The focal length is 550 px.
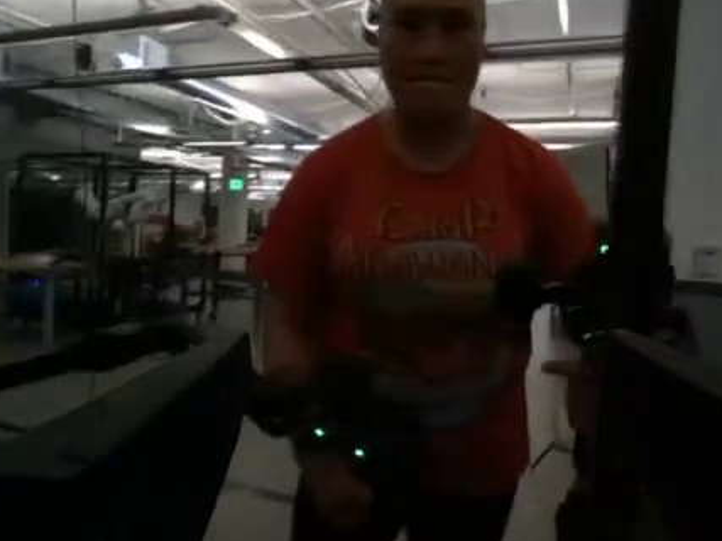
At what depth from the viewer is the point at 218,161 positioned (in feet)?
15.82

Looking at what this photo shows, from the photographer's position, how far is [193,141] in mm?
4933

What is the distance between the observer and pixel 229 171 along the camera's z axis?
484.0 cm

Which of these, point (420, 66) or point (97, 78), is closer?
point (420, 66)

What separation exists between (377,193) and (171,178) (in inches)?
173.11

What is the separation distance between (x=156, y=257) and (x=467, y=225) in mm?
4377

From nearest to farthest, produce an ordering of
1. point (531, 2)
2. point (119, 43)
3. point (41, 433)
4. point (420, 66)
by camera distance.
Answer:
point (41, 433)
point (420, 66)
point (531, 2)
point (119, 43)

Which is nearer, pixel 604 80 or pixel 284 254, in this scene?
pixel 284 254

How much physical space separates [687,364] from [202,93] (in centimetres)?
520.2

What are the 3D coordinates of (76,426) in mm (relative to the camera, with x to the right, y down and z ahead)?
(-35, 19, 68)

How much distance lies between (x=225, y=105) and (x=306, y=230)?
4551 mm

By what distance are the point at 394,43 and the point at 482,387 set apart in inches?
17.89

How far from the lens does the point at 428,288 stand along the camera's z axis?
27.03 inches

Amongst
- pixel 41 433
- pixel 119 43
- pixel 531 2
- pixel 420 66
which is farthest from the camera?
pixel 119 43

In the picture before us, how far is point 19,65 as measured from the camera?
181.33 inches

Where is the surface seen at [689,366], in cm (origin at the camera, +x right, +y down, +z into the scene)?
(5.2, 1.5, 8.5)

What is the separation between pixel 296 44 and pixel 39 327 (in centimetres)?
294.4

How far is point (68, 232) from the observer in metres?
4.55

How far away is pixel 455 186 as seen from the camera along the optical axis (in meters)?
0.69

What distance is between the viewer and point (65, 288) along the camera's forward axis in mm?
4415

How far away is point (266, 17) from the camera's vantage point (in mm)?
3876

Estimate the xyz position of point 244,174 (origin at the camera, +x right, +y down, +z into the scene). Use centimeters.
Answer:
(-102.1, -84.1, 484.0)

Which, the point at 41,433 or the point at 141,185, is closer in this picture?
the point at 41,433
